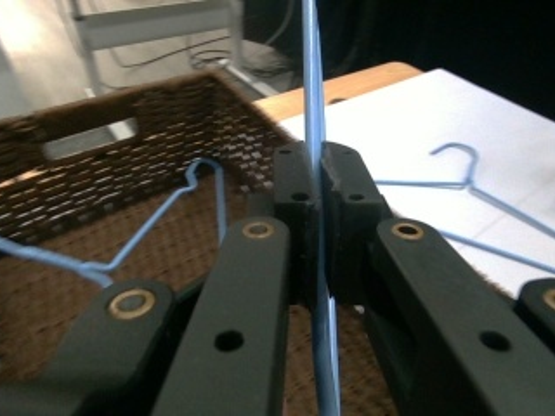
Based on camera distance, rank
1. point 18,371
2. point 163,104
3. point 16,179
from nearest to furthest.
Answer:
point 18,371 → point 16,179 → point 163,104

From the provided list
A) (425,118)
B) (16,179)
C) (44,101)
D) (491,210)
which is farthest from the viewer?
(44,101)

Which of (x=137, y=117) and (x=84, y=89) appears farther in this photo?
(x=84, y=89)

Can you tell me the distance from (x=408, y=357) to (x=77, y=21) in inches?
71.80

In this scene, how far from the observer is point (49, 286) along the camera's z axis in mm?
320

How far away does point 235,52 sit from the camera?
206.7cm

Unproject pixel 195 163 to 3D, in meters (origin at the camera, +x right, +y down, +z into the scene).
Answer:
(-0.090, -0.049, 0.416)

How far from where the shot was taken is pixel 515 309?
0.208 feet

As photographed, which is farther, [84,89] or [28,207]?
[84,89]

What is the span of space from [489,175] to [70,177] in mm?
495

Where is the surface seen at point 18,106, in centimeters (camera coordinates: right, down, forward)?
(-101.8, -39.9, 148.1)

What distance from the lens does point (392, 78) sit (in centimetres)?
74.7

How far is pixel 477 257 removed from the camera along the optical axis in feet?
1.258

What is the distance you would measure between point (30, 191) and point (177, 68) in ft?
6.416

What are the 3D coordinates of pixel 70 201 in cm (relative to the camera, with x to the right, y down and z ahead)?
(-20.1, -0.6, 36.7)

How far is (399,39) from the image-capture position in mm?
1532

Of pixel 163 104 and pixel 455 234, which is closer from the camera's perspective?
pixel 163 104

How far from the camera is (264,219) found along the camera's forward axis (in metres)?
0.084

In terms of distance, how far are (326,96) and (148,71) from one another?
167.3 cm

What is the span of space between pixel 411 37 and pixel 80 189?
1.475 metres

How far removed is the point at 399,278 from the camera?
0.068m

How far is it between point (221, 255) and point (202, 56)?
2387mm

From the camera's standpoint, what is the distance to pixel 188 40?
2336 millimetres
